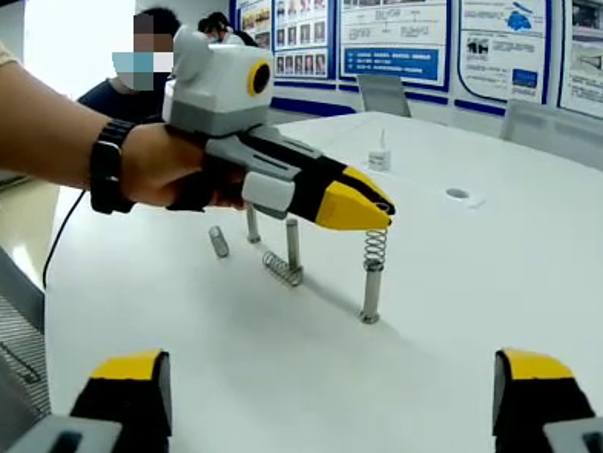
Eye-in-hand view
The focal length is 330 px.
The surface at x=309, y=452 sits 16.2 cm from the camera.
In this image, the depth of the surface at x=298, y=349 is roughly 24.0 cm.
Of the surface at x=456, y=37 and the surface at x=342, y=396, the one sitting further away is the surface at x=456, y=37.
The z-distance from the camera to the surface at x=230, y=281 is 31.9 cm.
The Euclidean distance from the surface at x=597, y=243 to the surface at x=309, y=452 measures 46.8 cm.
From the viewpoint of this photo, the surface at x=597, y=243 is 32.5 cm away.
